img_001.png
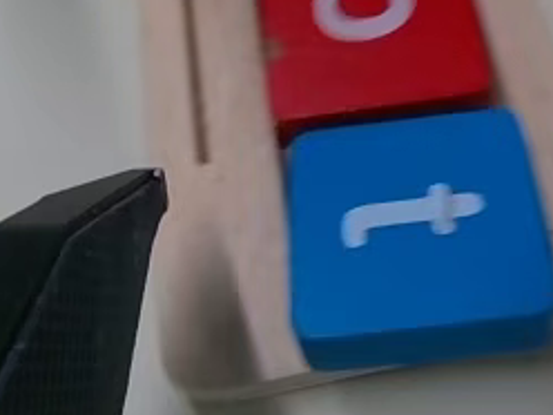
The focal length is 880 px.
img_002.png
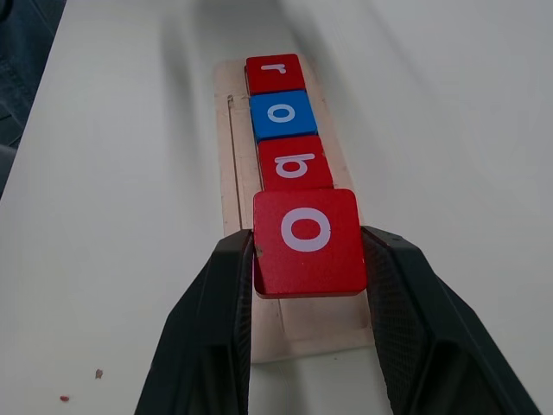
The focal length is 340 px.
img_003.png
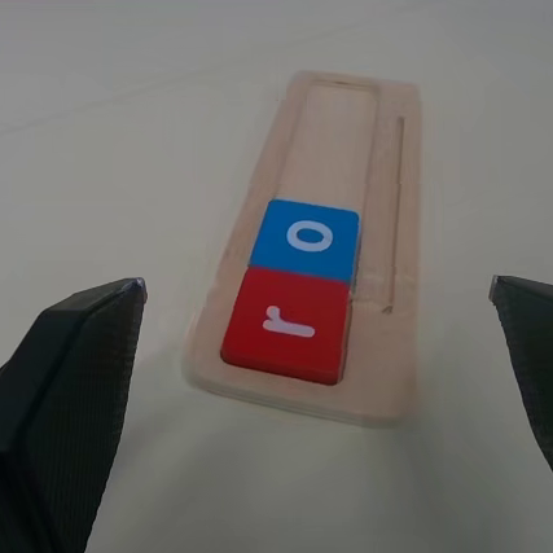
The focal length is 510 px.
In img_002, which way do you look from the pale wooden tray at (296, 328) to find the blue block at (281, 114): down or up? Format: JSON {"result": "up"}
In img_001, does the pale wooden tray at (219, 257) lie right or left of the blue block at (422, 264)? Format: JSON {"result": "left"}
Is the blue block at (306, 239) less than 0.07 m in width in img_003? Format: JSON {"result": true}
